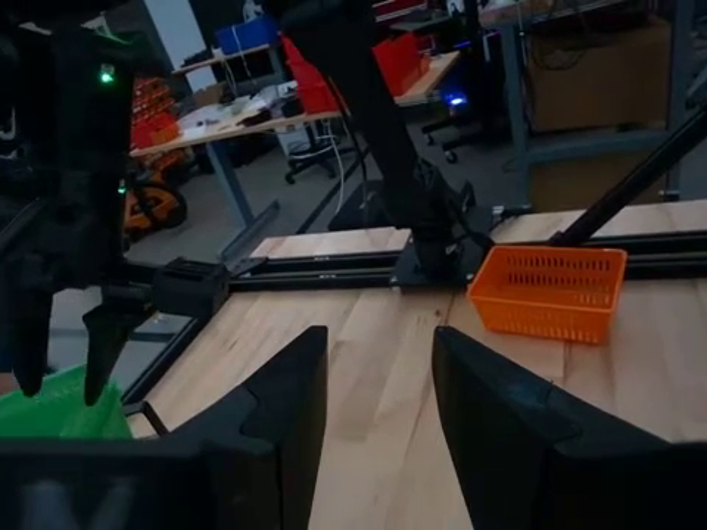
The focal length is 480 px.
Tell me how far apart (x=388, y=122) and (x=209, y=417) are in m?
0.508

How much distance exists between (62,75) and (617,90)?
226.8 cm

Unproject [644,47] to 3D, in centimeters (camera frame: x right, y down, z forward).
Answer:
(115.2, -86.1, 190.3)

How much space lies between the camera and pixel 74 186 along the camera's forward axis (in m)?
0.244

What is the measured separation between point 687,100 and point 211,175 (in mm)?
3873

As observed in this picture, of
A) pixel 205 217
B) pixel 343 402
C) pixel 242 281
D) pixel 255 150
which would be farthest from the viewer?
pixel 255 150

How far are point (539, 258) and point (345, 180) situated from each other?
302.3 centimetres

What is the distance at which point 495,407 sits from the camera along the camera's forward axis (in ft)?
0.243

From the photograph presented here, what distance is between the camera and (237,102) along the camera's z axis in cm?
294.4

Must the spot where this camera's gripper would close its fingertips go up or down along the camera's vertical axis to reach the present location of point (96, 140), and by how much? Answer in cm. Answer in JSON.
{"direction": "up", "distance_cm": 8.6}

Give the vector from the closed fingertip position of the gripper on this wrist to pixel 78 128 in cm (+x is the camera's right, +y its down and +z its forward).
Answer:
(-15.0, -9.0, 13.3)

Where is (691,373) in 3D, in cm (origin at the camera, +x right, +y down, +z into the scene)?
(32.2, 10.3, 45.6)

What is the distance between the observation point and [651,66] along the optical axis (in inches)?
76.17

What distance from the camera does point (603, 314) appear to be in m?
0.483

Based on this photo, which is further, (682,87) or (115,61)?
(682,87)

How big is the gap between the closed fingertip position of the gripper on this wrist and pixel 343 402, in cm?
45.9

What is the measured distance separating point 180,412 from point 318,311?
0.778 ft

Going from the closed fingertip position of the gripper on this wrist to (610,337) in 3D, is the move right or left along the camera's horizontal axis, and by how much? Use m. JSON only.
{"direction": "right", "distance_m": 0.270}

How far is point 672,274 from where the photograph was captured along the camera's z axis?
57.1 centimetres

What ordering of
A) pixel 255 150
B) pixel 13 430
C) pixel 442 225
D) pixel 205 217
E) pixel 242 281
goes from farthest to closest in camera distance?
pixel 255 150 → pixel 205 217 → pixel 242 281 → pixel 442 225 → pixel 13 430

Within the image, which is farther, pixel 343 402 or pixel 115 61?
pixel 343 402

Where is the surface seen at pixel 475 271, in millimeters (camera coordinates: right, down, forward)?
(163, 9, 647)

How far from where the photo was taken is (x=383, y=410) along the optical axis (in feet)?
1.714

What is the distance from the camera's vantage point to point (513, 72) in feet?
6.541

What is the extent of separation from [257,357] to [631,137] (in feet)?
6.625

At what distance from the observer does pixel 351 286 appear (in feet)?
2.458

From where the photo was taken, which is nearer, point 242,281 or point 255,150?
point 242,281
